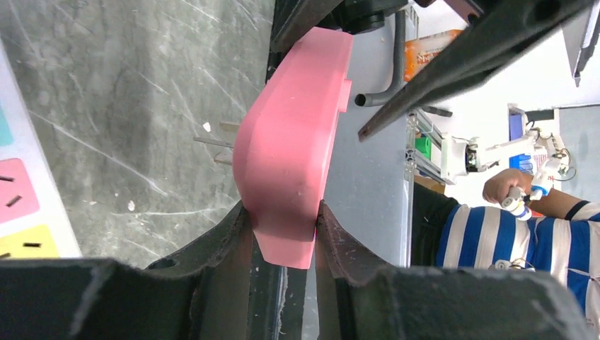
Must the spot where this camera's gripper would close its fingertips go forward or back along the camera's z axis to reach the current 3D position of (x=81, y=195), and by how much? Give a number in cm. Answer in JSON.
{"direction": "forward", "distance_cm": 7.8}

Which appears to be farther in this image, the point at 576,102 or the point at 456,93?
the point at 576,102

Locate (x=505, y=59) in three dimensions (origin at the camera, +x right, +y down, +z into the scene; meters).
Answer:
(0.093, -0.050, 0.136)

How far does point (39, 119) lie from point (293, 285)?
0.33m

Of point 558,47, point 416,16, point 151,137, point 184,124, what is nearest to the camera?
point 151,137

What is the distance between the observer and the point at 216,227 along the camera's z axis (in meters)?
0.11

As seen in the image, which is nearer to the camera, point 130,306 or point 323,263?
point 130,306

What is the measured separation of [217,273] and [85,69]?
23.8 centimetres

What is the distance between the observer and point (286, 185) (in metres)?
0.10

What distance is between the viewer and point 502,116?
211.5 cm

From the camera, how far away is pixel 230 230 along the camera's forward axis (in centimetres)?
10.3

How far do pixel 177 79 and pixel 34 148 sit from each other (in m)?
0.14

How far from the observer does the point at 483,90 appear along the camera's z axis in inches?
75.18

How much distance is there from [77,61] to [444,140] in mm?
1009

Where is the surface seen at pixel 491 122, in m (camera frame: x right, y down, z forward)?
(1.358, -0.351, 2.140)

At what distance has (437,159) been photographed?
954 millimetres

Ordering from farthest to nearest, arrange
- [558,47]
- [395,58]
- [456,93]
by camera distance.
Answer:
1. [558,47]
2. [395,58]
3. [456,93]

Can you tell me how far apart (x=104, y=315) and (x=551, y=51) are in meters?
1.99

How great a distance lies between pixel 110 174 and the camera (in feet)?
0.80

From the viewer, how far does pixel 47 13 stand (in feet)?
0.70

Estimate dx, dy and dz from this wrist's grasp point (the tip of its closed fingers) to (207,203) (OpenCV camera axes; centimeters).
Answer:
(-8.8, 1.5, 16.5)

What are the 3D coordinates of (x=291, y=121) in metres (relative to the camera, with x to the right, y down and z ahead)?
(-0.003, -0.016, 0.099)

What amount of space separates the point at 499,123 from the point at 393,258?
75.67 inches

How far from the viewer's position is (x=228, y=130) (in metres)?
0.34

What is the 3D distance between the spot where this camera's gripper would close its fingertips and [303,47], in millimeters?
80

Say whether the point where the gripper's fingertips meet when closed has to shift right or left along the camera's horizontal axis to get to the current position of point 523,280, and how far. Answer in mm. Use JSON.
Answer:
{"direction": "right", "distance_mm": 31}
